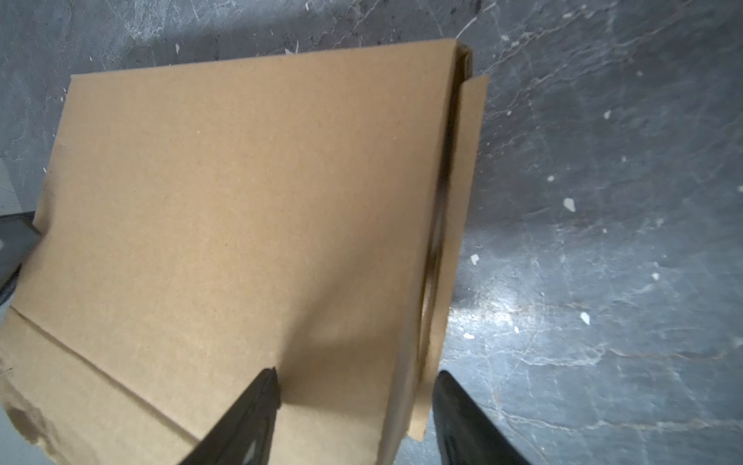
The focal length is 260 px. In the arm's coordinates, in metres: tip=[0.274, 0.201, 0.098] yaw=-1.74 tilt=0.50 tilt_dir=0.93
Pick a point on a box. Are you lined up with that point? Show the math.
Box: at (251, 214)
Spot straight below the gripper: (352, 381)
Error right in the image ≈ -0.051 m
Error up in the image ≈ 0.052 m
Image right, in the arm's axes = (cos(yaw), sin(yaw)) = (cos(-1.74), sin(-1.74)) = (-0.168, -0.986)
Image up, in the arm's axes = (-sin(yaw), cos(yaw)) = (0.986, -0.168)
Move = error right · image right + error up · image up = -0.051 · (-0.168, -0.986) + 0.052 · (0.986, -0.168) = (0.060, 0.042) m
Goal = tip + move = (0.274, 0.201) + (0.060, 0.042) = (0.334, 0.243) m
Length of the move = √(0.060² + 0.042²) = 0.073 m
Lined up (within 0.02 m)? 0.073 ≥ 0.02, so no
